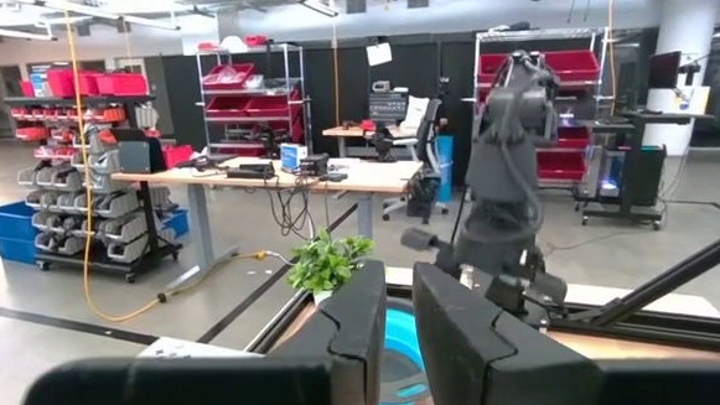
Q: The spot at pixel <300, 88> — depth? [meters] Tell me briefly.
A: About 4.65 m.
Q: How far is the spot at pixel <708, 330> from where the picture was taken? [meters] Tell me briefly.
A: Approximately 0.61 m.
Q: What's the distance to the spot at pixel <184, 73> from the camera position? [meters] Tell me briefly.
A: Maybe 4.79 m.
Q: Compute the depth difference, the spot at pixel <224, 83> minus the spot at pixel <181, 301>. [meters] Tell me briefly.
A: 2.23 m behind.
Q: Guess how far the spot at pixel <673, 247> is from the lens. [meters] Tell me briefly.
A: Estimated at 2.98 m.
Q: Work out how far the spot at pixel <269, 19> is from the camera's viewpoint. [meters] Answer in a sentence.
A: That's 4.70 m.
